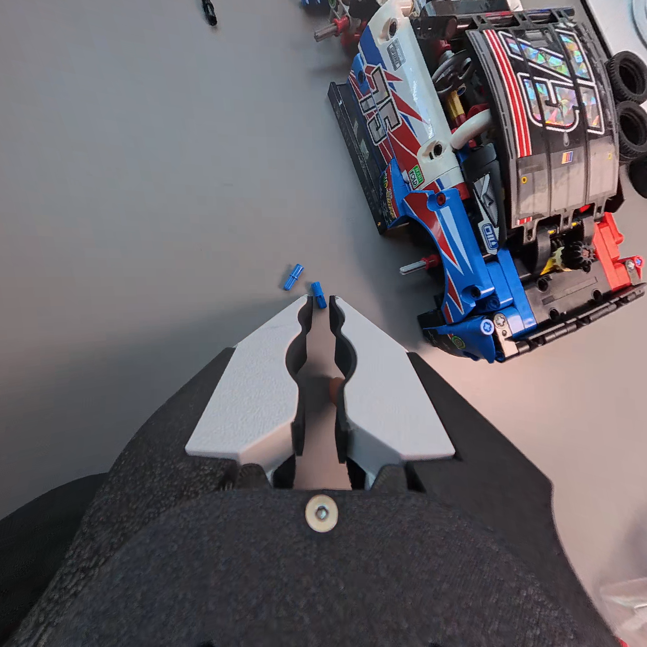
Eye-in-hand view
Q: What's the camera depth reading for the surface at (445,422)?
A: approx. 71 millimetres
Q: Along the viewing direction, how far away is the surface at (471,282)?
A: approx. 130 millimetres
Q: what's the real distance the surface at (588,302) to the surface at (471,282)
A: approx. 69 millimetres
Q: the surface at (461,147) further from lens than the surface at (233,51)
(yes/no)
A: no
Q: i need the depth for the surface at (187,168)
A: approx. 148 millimetres
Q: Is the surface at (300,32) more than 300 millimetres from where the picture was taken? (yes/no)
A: no
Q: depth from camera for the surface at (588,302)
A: approx. 142 millimetres
